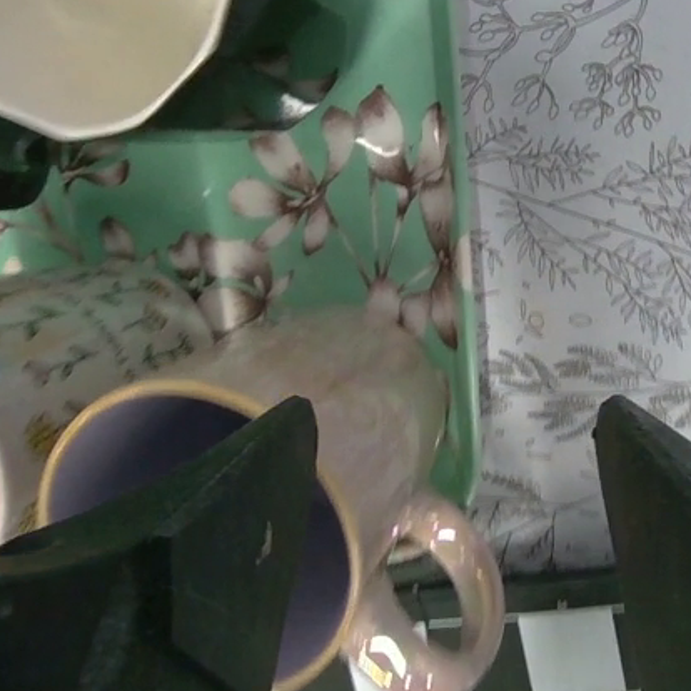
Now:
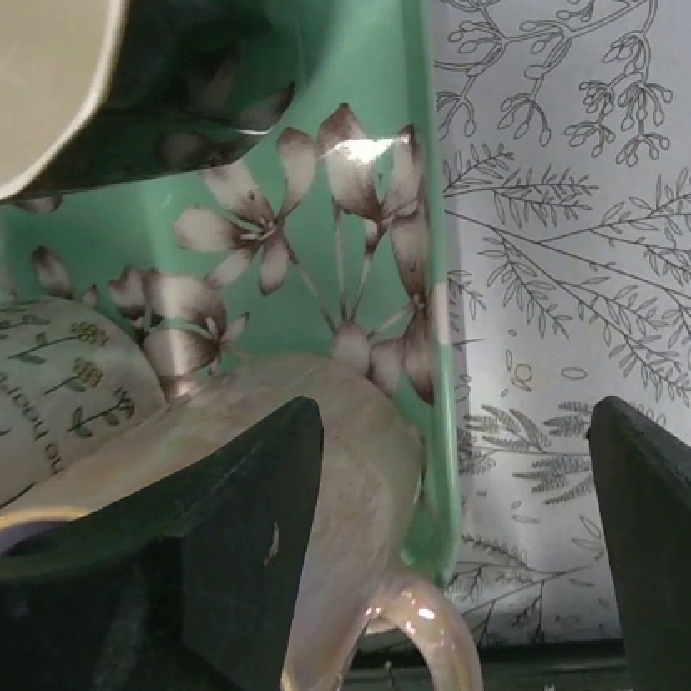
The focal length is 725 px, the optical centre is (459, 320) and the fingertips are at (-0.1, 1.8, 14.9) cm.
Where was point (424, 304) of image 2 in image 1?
[448, 259]
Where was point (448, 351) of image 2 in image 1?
[470, 301]
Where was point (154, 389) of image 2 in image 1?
[208, 340]
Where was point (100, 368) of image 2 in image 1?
[165, 314]
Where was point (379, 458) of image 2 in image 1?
[406, 400]
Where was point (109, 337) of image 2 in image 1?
[170, 292]
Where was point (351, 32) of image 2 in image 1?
[385, 25]
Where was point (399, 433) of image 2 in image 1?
[425, 377]
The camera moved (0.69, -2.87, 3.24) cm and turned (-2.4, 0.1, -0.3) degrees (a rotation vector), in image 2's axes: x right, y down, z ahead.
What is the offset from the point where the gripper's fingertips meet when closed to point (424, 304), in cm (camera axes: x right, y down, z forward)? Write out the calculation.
Match in image 1: (448, 259)
Lens distortion: small
Without the rotation = (448, 259) rotated by (2.4, -0.1, 0.3) degrees = (447, 228)
Shift in y = 228 - 304 = -76 px
Pixels from centre = 228 - 320 = -92 px
Depth = (focal length * move down - pixels from centre * move ahead) / shift = (725 * (-2.87) - (-92) * 3.24) / (-76) = (-2080.75 - (-298.08)) / (-76) = -1782.67 / (-76) = 23.5 cm
Right of the camera = (x - centre x) * depth / focal length = (424 - 459) * 23.5 / 725 = -1.1 cm
Down from the camera = (y - centre y) * depth / focal length = (304 - 320) * 23.5 / 725 = -0.5 cm
Offset = (right, down, depth) - fingertips = (-1.1, -0.5, 23.5) - (-0.1, 1.8, 14.9) = (-1.0, -2.3, 8.6) cm
Would closing now pinch that exact spot? no
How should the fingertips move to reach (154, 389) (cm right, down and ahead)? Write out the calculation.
Match in image 1: (208, 340)
Lens distortion: small
Without the rotation = (208, 340) rotated by (2.4, -0.1, 0.3) degrees = (207, 308)
Shift in y = 308 - 389 = -81 px
Pixels from centre = 308 - 320 = -12 px
Depth = (focal length * move down - pixels from centre * move ahead) / shift = (725 * (-2.87) - (-12) * 3.24) / (-81) = (-2080.75 - (-38.88)) / (-81) = -2041.87 / (-81) = 25.2 cm
Right of the camera = (x - centre x) * depth / focal length = (154 - 459) * 25.2 / 725 = -10.6 cm
Down from the camera = (y - centre y) * depth / focal length = (389 - 320) * 25.2 / 725 = 2.4 cm
Offset = (right, down, depth) - fingertips = (-10.6, 2.4, 25.2) - (-0.1, 1.8, 14.9) = (-10.5, 0.6, 10.3) cm
Would closing now pinch that exact spot? no
